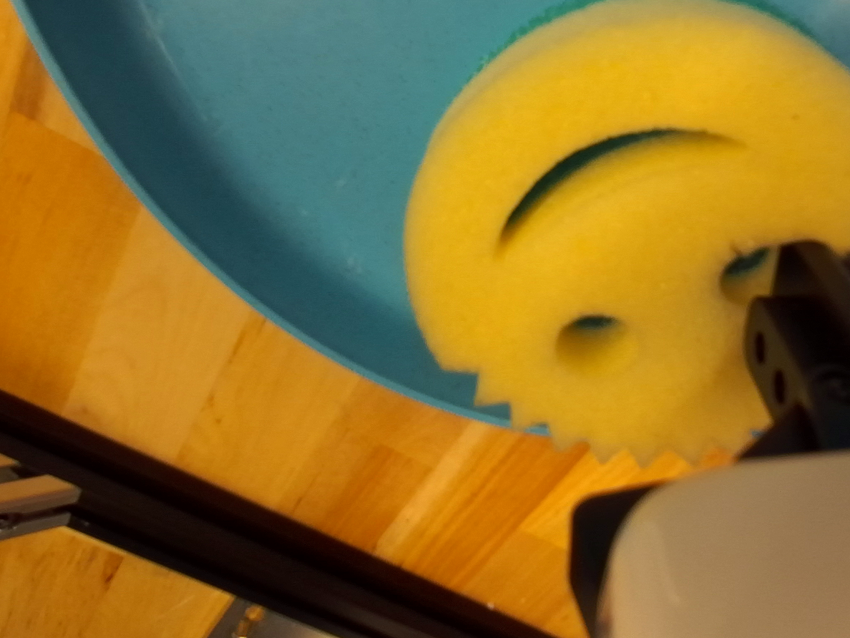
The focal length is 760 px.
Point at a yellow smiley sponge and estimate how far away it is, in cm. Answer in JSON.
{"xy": [663, 140], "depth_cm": 14.0}
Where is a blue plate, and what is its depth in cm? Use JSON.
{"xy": [262, 46], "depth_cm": 16.8}
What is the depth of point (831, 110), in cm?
13.0
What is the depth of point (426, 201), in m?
0.14
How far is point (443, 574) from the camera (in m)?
0.27
